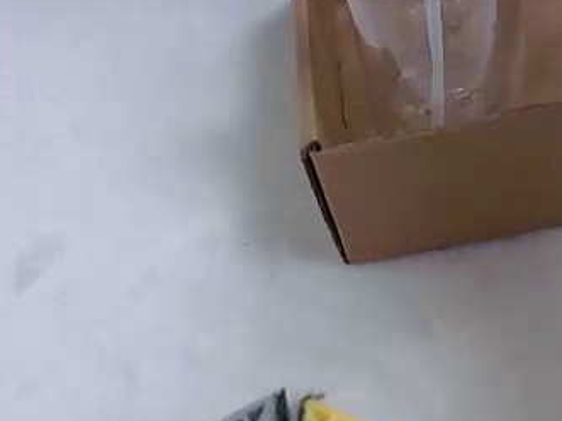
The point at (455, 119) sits 22.6 cm from the camera.
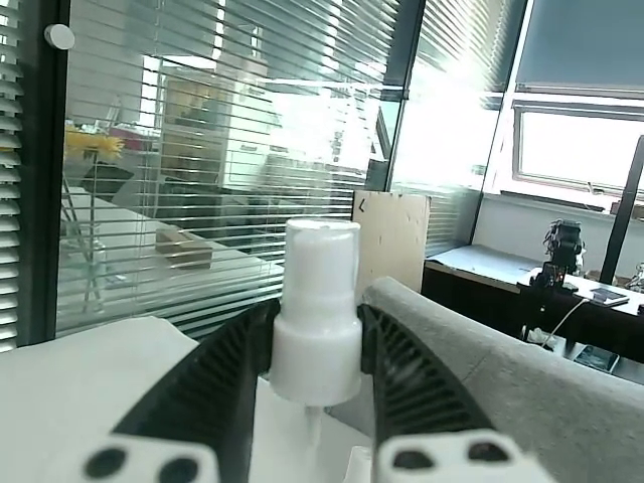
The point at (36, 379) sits 57.8 cm from the camera.
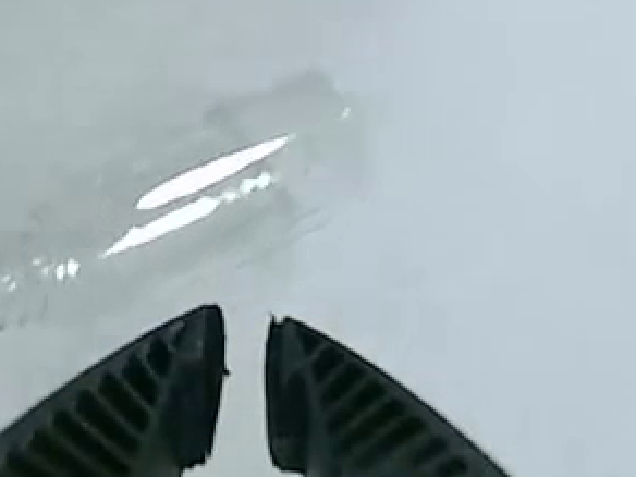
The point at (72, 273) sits 26.2 cm from the camera.
